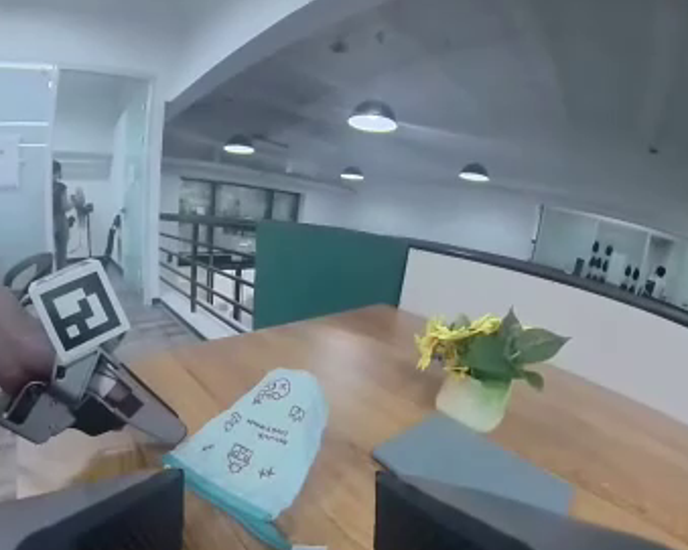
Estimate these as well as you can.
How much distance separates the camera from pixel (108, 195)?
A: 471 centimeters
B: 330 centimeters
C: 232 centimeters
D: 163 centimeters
B: 330 centimeters
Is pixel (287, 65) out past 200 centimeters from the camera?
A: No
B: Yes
B: Yes
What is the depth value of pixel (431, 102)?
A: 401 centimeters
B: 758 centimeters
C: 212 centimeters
A: 401 centimeters
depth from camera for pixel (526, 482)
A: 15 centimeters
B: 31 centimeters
B: 31 centimeters
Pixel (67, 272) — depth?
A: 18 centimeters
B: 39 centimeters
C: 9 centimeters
A: 18 centimeters
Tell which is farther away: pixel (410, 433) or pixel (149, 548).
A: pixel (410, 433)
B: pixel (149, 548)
A: pixel (410, 433)
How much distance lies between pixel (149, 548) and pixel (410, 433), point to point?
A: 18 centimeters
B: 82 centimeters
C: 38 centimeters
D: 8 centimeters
C: 38 centimeters
